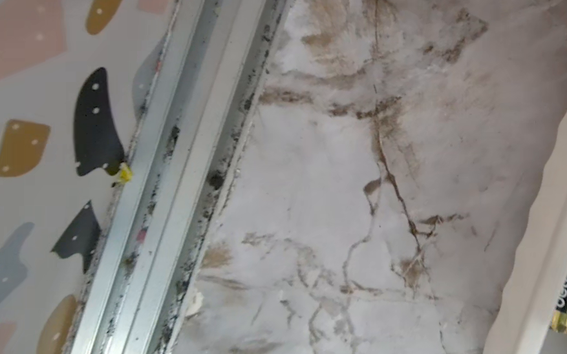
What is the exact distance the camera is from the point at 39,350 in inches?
10.44

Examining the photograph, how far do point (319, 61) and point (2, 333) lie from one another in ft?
0.60

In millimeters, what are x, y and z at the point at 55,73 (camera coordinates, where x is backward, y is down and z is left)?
(-205, -39, 85)

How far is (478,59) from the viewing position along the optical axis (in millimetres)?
158

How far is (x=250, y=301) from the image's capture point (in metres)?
0.20

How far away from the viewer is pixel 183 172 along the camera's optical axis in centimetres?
24.0

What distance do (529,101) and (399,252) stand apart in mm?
78

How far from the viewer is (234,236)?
0.20 m

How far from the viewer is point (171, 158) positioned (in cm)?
24.9

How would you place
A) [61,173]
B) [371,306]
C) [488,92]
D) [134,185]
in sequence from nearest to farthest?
[488,92], [371,306], [61,173], [134,185]

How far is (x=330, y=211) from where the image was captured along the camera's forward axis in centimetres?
18.2

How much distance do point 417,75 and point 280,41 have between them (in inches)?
2.22

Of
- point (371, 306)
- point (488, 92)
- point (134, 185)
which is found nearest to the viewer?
point (488, 92)

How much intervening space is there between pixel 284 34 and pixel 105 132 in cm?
10.7

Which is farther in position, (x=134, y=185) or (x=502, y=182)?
(x=134, y=185)

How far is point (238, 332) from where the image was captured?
19.8 cm

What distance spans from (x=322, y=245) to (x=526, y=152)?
91 mm

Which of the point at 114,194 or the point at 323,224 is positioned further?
the point at 114,194

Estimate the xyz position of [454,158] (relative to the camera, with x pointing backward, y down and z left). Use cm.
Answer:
(-16.4, -0.7, -6.8)

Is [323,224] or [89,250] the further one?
[89,250]

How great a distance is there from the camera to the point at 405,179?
17.1 centimetres

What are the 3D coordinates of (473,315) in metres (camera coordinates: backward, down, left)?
(-0.167, 0.054, -0.078)
